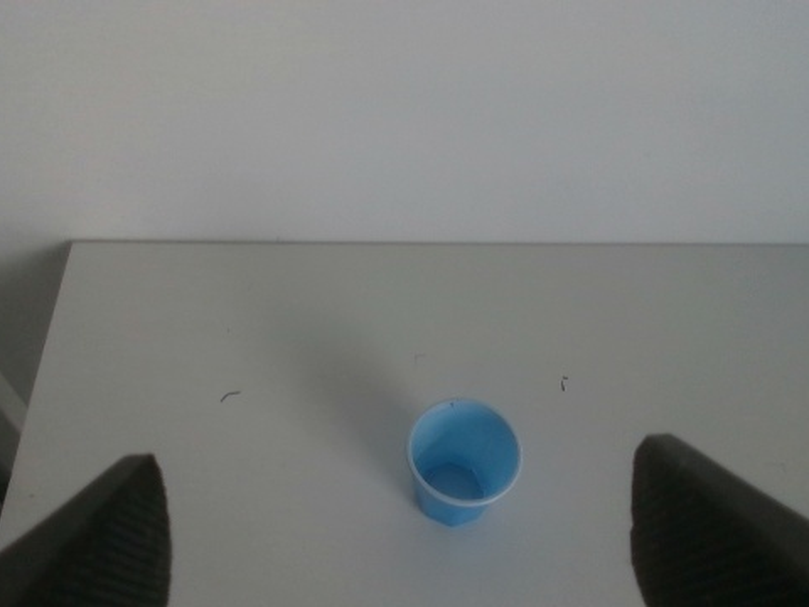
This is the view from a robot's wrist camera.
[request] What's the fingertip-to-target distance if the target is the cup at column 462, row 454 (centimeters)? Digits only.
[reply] 41.0
